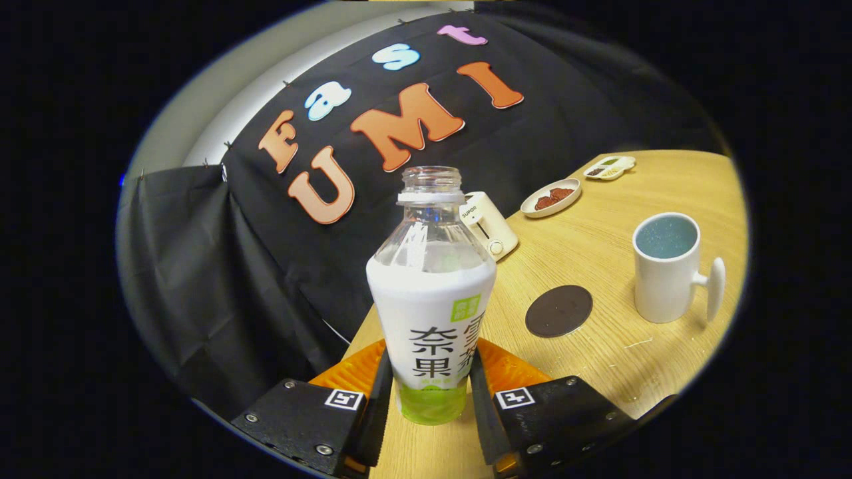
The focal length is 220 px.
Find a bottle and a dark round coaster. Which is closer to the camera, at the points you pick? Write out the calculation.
Bottle: at (430, 267), depth ≈ 8.1 cm
Dark round coaster: at (557, 313), depth ≈ 20.4 cm
Comparison: 8.1 < 20.4
Closer to the camera: bottle
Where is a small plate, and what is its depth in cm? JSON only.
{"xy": [566, 183], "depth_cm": 50.6}
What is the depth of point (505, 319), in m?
0.254
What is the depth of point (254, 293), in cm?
61.1
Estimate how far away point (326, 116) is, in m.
0.603
